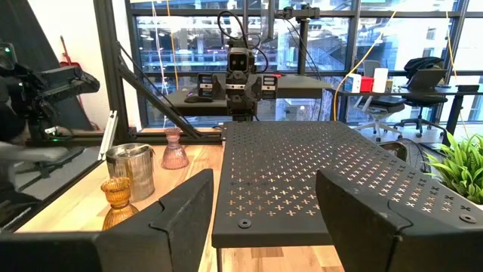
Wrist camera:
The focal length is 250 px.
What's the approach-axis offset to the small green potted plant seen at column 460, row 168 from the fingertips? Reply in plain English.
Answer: The gripper's remaining advance to be level with the small green potted plant seen at column 460, row 168 is 20.3 centimeters.
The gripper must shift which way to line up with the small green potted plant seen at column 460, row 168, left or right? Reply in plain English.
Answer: With the gripper as reference, the small green potted plant seen at column 460, row 168 sits to the right.
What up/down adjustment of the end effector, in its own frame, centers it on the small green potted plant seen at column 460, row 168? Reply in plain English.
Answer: The gripper's vertical error to the small green potted plant seen at column 460, row 168, expressed in its own frame, is 10.5 centimeters down.
